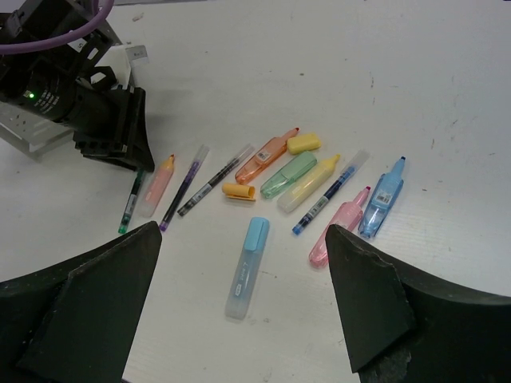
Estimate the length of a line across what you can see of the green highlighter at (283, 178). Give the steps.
Physical size ~ 8.5 cm
Endpoints: (262, 195), (313, 155)
Size in pixels = sqrt((313 - 262)**2 + (195 - 155)**2) = 65 px
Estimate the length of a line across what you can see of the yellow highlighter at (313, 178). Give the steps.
Physical size ~ 10.4 cm
Endpoints: (281, 208), (339, 155)
Size in pixels = sqrt((339 - 281)**2 + (208 - 155)**2) = 79 px
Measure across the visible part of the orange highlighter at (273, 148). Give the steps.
Physical size ~ 11.7 cm
Endpoints: (237, 182), (297, 127)
Size in pixels = sqrt((297 - 237)**2 + (182 - 127)**2) = 81 px
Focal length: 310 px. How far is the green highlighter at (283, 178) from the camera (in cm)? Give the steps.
Distance from the camera = focal length * physical size / size in pixels = 310 * 8.5 / 65 = 40.5 cm
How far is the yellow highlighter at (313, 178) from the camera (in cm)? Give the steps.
Distance from the camera = focal length * physical size / size in pixels = 310 * 10.4 / 79 = 40.8 cm
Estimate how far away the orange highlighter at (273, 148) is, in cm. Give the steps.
Distance from the camera = focal length * physical size / size in pixels = 310 * 11.7 / 81 = 44.8 cm
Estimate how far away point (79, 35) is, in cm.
29.1
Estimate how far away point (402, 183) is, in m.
0.366
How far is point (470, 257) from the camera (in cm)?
31.9
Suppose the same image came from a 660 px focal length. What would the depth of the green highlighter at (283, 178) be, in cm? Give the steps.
Distance from the camera = focal length * physical size / size in pixels = 660 * 8.5 / 65 = 86.3 cm
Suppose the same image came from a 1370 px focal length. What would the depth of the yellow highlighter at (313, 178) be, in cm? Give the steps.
Distance from the camera = focal length * physical size / size in pixels = 1370 * 10.4 / 79 = 180.4 cm
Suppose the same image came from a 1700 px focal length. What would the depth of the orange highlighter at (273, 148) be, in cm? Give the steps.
Distance from the camera = focal length * physical size / size in pixels = 1700 * 11.7 / 81 = 245.6 cm
